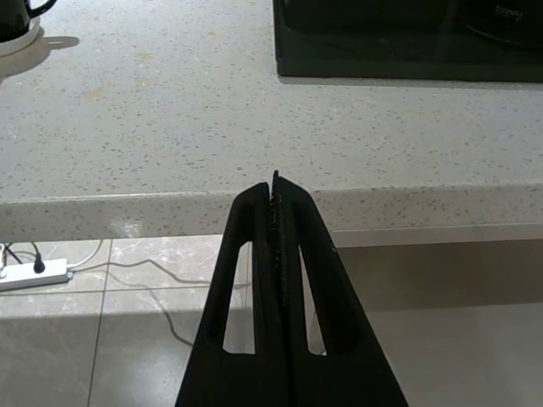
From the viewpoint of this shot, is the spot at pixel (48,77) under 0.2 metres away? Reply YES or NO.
NO.
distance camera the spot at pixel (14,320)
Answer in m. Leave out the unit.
1.201
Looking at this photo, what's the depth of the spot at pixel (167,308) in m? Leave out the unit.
1.265
